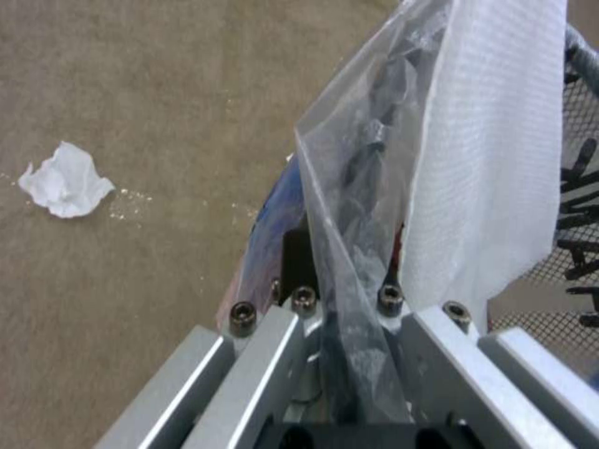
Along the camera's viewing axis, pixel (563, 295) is 0.181 m out.
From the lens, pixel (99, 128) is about 0.511 m away.
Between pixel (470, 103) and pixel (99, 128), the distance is 0.571 m.
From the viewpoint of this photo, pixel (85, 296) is 0.411 m away.
